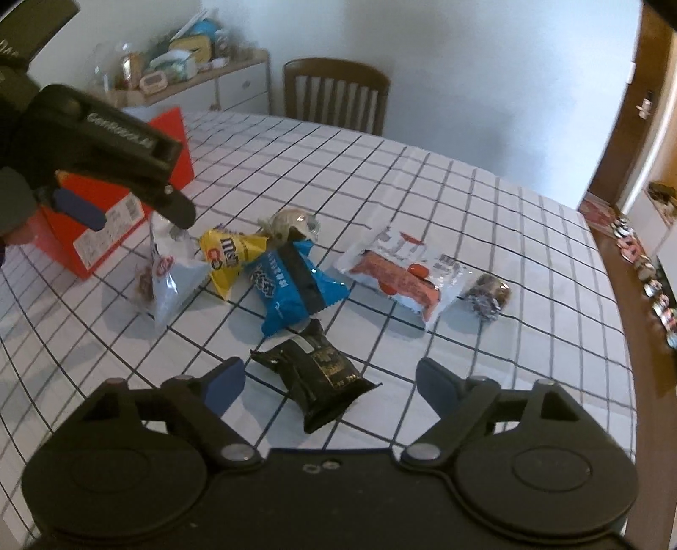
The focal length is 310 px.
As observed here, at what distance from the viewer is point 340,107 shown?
970 millimetres

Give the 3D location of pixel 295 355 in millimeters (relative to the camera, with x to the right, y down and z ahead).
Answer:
(-22, 40, 185)

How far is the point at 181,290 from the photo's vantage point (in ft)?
0.676

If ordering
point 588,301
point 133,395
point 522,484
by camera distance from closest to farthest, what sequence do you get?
point 522,484 < point 133,395 < point 588,301

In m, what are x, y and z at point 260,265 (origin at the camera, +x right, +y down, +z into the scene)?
(-0.056, -0.019, 0.240)

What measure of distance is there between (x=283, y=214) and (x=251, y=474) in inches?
9.27

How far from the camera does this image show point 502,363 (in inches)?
8.38

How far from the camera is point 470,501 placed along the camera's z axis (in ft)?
0.134

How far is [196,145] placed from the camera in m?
0.434

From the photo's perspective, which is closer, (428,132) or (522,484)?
(522,484)

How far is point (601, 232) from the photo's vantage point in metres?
1.612

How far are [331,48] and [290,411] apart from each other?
3.657ft

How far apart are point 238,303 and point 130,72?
2.711 feet

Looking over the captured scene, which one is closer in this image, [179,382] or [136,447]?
[136,447]

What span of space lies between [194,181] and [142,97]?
49.3 cm

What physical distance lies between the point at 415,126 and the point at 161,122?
2.977ft

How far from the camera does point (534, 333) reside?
0.756ft

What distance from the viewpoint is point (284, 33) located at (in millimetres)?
849

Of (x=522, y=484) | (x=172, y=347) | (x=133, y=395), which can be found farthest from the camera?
(x=172, y=347)

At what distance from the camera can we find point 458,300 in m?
0.251

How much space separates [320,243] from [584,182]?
106.8cm

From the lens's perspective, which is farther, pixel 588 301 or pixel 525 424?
pixel 588 301

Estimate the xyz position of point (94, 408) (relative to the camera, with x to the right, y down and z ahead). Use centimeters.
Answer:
(-6.5, 3.3, 6.3)
